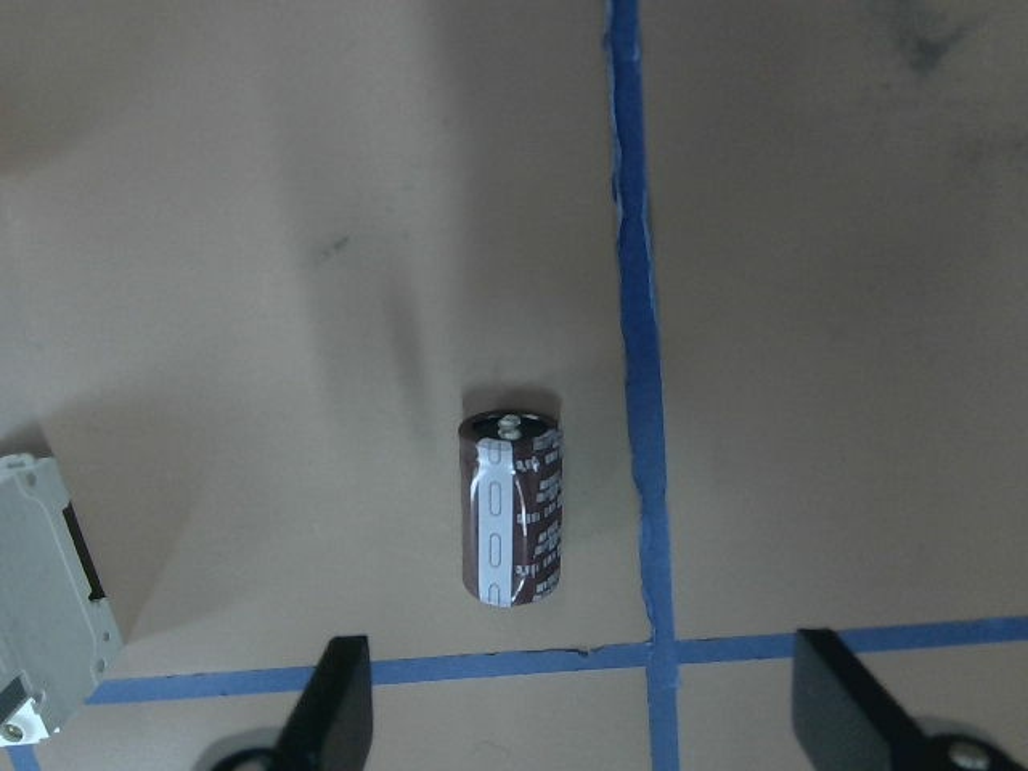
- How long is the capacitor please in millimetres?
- 56 millimetres.
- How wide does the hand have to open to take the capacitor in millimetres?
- 29 millimetres.
